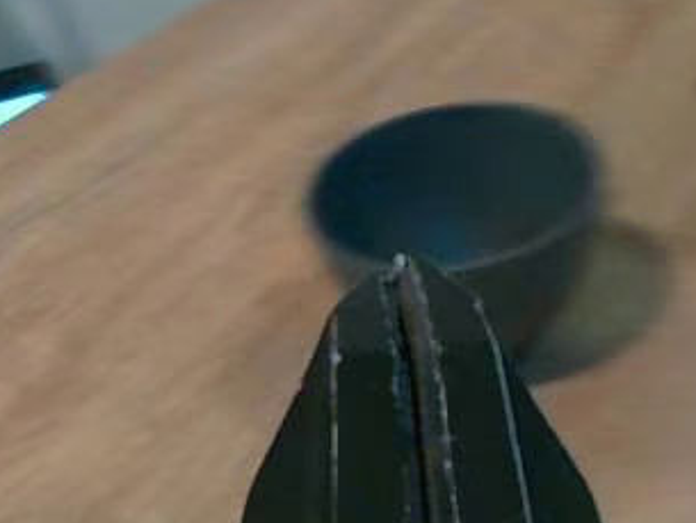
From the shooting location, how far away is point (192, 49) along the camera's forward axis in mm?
583

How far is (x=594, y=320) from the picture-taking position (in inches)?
12.62

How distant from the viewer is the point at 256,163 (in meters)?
0.448

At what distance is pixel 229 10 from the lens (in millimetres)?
622

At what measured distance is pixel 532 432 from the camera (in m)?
0.079

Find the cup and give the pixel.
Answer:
(457, 199)

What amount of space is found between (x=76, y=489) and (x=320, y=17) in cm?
37.1

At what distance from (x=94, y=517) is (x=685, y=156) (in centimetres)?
26.9

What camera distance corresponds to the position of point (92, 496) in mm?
300

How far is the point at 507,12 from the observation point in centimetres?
53.4

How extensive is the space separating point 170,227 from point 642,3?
29.2 centimetres

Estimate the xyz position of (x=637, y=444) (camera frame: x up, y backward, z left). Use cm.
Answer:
(-5.3, -27.7, -8.4)

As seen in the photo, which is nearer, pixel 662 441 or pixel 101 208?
pixel 662 441

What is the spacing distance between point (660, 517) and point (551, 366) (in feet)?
0.208

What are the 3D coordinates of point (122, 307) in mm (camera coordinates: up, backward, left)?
(-18, -376, 93)

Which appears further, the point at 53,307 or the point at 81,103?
the point at 81,103

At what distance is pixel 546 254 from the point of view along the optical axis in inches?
10.26

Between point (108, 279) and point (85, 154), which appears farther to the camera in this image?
point (85, 154)
